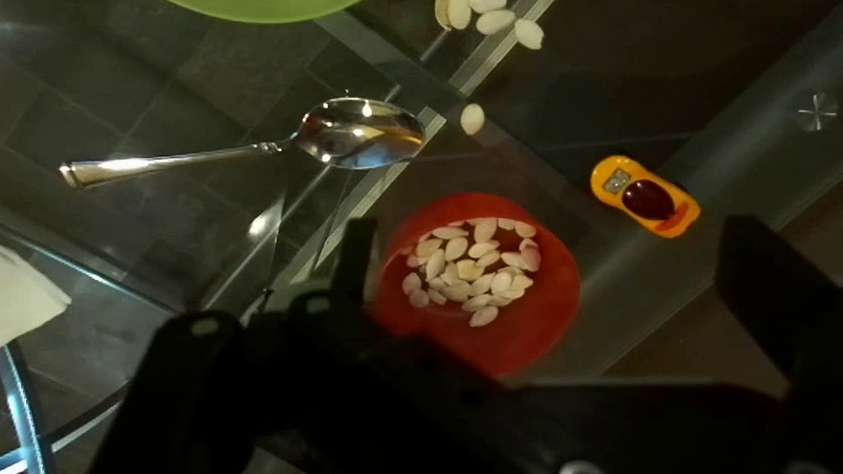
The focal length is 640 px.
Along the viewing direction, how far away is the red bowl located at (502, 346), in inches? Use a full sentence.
The distance from the camera to the red bowl located at (502, 346) is 16.0 in.
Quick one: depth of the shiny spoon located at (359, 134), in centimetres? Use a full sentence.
In this image, the depth of the shiny spoon located at (359, 134) is roughly 32.9 cm.
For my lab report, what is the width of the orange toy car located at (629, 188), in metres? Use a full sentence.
The true width of the orange toy car located at (629, 188) is 0.028 m.
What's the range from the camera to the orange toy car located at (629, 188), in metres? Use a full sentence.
Looking through the camera, the orange toy car located at (629, 188) is about 0.371 m away.
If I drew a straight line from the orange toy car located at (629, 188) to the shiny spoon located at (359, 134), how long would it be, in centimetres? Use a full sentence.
Between the orange toy car located at (629, 188) and the shiny spoon located at (359, 134), the distance is 16.1 cm.
